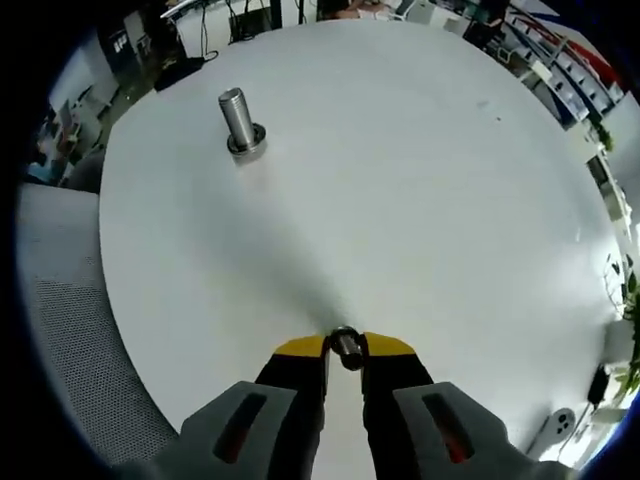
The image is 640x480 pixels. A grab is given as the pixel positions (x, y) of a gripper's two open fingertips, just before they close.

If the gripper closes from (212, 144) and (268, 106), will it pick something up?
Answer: Yes

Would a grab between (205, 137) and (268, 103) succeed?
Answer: Yes

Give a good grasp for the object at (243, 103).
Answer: [[216, 134], [263, 113]]

